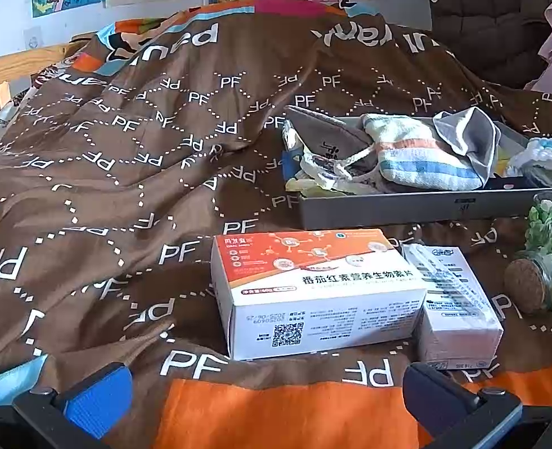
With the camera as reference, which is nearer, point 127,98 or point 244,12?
point 127,98

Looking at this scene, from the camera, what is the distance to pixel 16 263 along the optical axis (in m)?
0.238

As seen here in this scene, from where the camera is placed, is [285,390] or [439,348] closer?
[285,390]

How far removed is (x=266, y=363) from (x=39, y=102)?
0.630m

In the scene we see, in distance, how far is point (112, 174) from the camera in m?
0.424

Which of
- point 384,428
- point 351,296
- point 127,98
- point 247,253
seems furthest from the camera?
point 127,98

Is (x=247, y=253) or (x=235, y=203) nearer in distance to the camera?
(x=247, y=253)

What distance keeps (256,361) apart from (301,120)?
323 millimetres

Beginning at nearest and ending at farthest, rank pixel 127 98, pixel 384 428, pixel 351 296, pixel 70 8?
pixel 384 428 < pixel 351 296 < pixel 127 98 < pixel 70 8

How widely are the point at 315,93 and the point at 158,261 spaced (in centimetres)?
47.2

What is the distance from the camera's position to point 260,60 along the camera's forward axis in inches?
28.58

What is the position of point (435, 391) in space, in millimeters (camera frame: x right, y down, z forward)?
(45, 45, 105)

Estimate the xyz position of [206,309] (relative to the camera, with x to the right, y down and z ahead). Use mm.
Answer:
(-45, 54, 267)

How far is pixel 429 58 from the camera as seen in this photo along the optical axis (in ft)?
2.418

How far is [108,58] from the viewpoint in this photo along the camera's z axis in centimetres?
93.2

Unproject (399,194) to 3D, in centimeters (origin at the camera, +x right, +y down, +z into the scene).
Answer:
(12.2, -3.1, 40.4)

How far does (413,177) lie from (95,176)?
0.319 m

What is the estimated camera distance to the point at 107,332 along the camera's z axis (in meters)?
0.240

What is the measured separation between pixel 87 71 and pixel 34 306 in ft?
2.587

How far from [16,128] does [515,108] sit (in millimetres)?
813

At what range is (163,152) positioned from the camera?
520mm

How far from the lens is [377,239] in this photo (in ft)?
1.019

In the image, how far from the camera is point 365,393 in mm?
211
